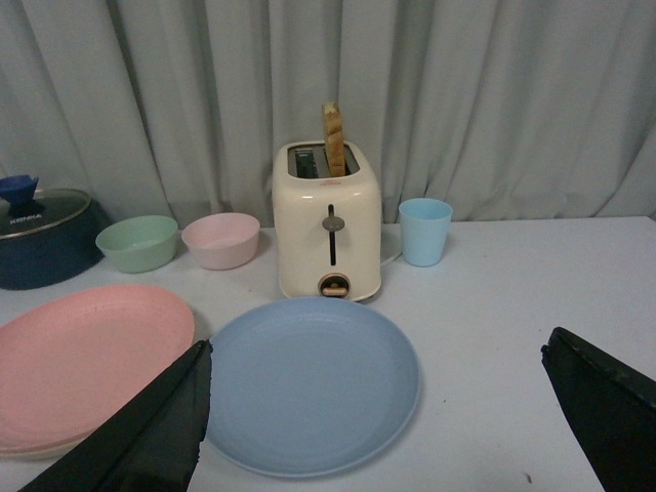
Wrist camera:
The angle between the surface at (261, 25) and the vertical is 9°.
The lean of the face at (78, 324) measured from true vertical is 79°.
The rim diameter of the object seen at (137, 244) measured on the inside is 0.10 meters.
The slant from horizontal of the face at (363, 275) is 86°.
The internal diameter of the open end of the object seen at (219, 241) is 0.11 meters.
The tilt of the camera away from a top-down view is 60°.
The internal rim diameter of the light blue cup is 0.07 meters.
